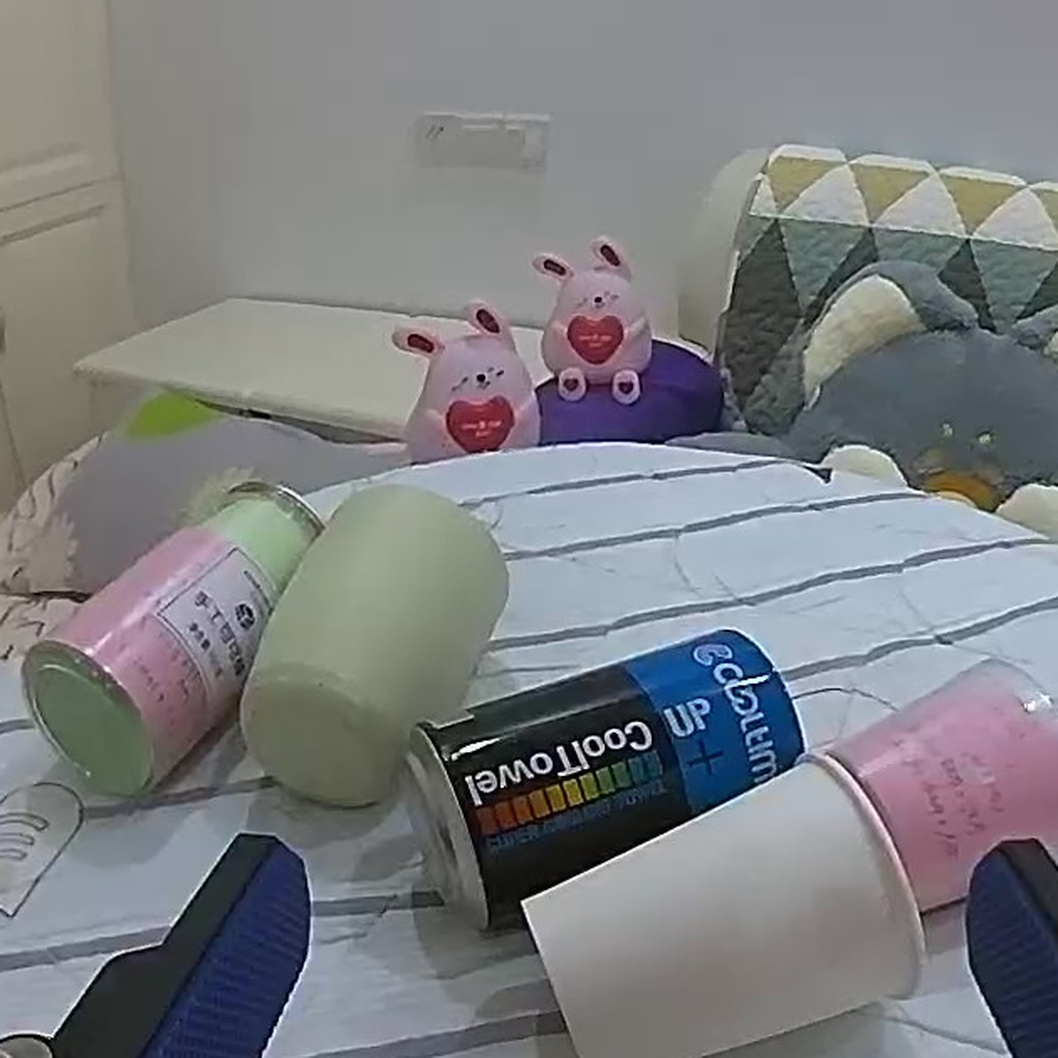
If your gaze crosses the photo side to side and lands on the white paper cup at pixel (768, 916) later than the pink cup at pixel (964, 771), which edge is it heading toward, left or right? Left.
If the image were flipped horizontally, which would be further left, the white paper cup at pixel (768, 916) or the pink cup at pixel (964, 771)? The pink cup.
